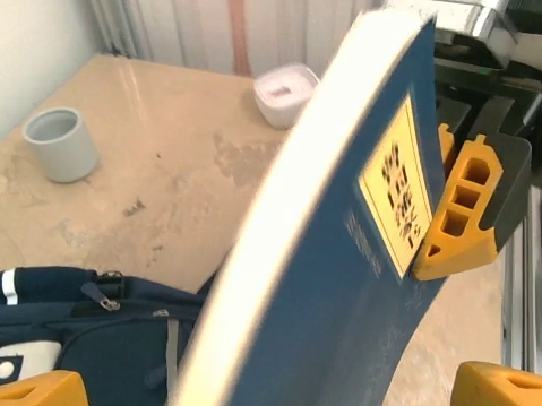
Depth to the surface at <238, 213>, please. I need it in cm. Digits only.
54.8
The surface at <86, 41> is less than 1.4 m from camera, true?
Yes.
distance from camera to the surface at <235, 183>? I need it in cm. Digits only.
58.5
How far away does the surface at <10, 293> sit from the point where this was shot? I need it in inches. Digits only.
16.2
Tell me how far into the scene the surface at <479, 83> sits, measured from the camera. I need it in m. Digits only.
0.190
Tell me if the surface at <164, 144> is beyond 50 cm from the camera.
Yes.
